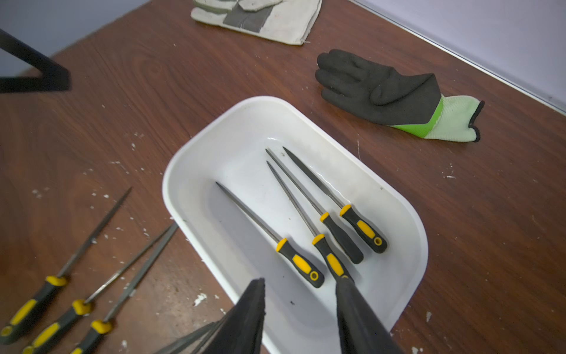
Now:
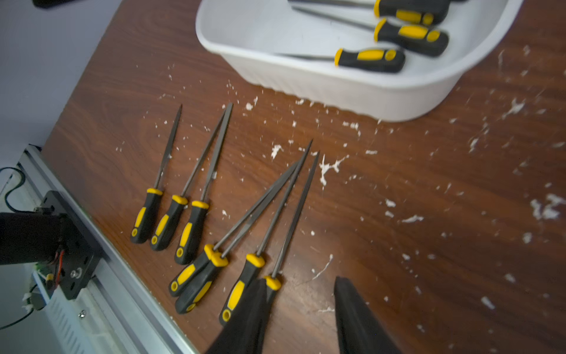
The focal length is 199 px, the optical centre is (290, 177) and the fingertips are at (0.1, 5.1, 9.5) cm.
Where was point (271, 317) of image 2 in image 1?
out of view
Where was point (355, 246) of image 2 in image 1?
out of view
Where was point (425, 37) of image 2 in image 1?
[339, 275]
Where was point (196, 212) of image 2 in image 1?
[92, 337]
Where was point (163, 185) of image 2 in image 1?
[71, 272]
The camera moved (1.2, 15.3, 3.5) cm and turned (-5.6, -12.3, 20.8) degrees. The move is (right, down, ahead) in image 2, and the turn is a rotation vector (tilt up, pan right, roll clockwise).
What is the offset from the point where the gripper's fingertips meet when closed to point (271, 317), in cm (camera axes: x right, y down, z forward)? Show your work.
Same point in image 1: out of view, so can't triangulate
Estimated depth: about 17.6 cm
Right of the camera: about -1.7 cm
Down from the camera: about 11.5 cm
From the fingertips = (right, down, depth) - fingertips = (-1.7, 11.5, 17.6) - (0.1, 5.1, 9.5) = (-1.8, 6.4, 8.1) cm
Between the fingers? no
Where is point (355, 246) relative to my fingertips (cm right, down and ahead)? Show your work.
Same point in image 1: out of view, so can't triangulate
Estimated depth: about 16.4 cm
Right of the camera: about 5.4 cm
Down from the camera: about 5.3 cm
From the fingertips = (right, down, depth) - fingertips = (5.4, 5.3, 16.4) - (0.1, 5.1, 9.5) = (5.3, 0.2, 6.9) cm
Between the fingers? no
